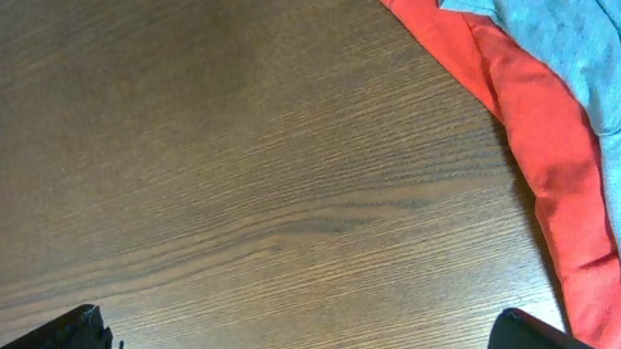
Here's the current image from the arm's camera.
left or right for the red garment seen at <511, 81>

right

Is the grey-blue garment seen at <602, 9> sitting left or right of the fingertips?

right

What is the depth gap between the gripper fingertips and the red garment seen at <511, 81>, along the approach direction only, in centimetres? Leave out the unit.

15.5

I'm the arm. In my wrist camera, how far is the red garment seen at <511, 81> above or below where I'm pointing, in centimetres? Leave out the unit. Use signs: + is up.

2.4

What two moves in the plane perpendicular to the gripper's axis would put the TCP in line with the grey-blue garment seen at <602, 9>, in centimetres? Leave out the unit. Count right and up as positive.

[15.2, 6.1]

